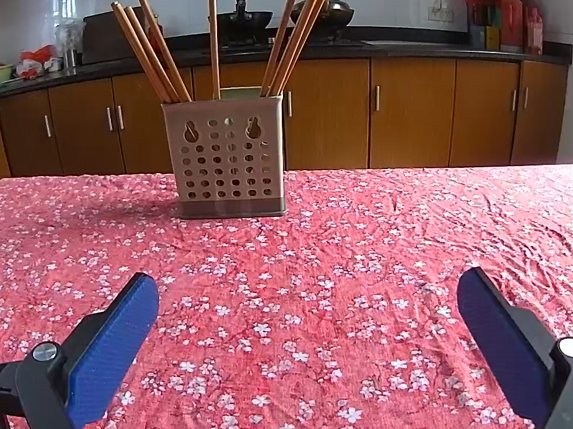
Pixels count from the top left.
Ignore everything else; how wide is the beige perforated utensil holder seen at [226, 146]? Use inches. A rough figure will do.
~5 inches
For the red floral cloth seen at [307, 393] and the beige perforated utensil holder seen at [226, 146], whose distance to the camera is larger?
the beige perforated utensil holder
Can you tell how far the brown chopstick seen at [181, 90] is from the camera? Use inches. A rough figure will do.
~14 inches
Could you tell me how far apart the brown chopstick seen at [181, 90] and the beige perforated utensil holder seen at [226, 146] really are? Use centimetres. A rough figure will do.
~8 centimetres
